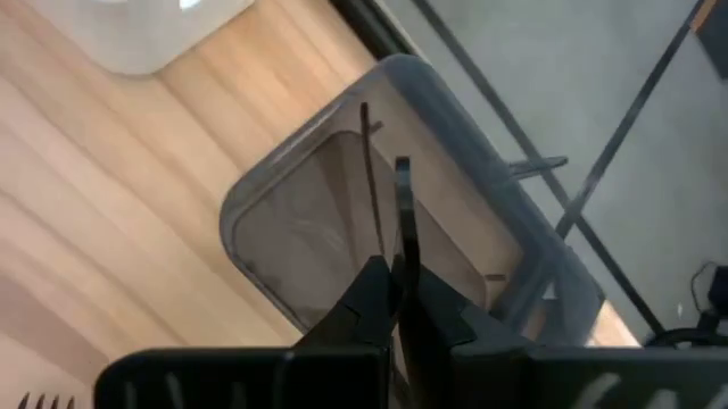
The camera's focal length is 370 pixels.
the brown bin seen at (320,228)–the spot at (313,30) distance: 0.141 m
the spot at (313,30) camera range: 0.259 m
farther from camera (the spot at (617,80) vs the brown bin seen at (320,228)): The spot at (617,80)
